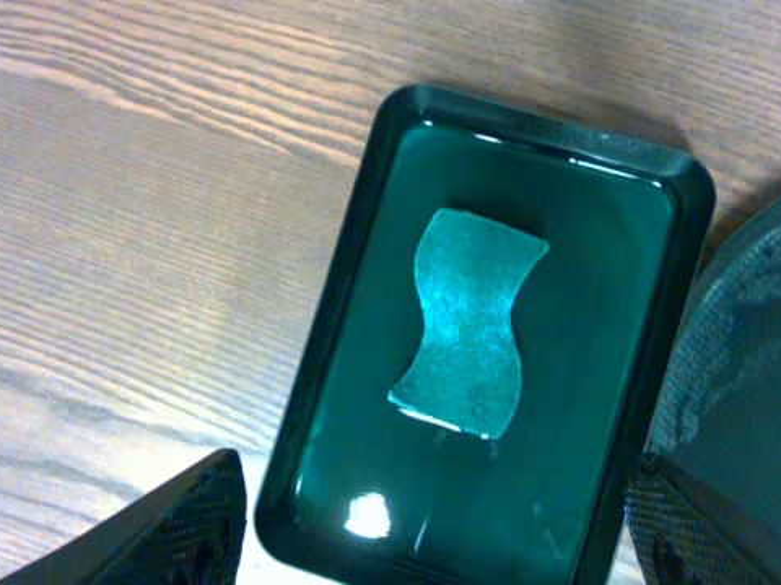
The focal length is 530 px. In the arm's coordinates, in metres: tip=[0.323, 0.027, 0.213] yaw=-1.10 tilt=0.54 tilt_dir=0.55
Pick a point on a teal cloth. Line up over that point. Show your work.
Teal cloth: at (456, 390)
Spot straight below the gripper: (452, 385)
Offset right in the picture: about 0.002 m
Offset up in the picture: about -0.003 m
Picture right, in the arm's axes = (cos(yaw), sin(yaw)) = (cos(-1.10), sin(-1.10)) = (0.454, -0.891)
Picture up, in the arm's axes = (-sin(yaw), cos(yaw)) = (0.891, 0.454)
Move = offset right * picture right + offset up * picture up = 0.002 * (0.454, -0.891) + (-0.003) * (0.891, 0.454) = (-0.002, -0.003) m
Target = tip + move = (0.323, 0.027) + (-0.002, -0.003) = (0.321, 0.024) m
Distance to move = sqrt((-0.002)^2 + (-0.003)^2) = 0.004 m
Lined up before moving (within 0.02 m)? 0.004 < 0.02, so yes
